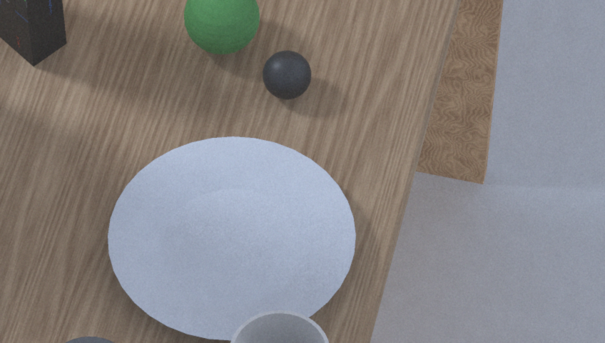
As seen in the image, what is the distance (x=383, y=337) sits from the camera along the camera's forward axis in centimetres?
296.7

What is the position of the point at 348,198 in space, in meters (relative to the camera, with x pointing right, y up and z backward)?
(0.039, -0.023, -2.325)

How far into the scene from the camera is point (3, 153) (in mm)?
2351

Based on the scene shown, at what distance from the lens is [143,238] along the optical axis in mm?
2287

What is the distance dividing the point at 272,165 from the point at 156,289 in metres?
0.158

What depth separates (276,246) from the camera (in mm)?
2290

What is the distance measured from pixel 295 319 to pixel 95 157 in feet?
0.937

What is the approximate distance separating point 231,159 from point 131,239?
117 mm

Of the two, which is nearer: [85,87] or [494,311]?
[85,87]

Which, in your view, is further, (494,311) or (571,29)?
(571,29)

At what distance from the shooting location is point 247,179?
2.327 meters

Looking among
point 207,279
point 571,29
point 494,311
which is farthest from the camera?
point 571,29

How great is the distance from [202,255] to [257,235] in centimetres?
5.0

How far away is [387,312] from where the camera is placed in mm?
2986

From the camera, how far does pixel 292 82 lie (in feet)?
7.731

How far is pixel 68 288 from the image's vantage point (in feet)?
7.445

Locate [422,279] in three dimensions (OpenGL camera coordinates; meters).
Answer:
(0.133, -0.119, -3.013)
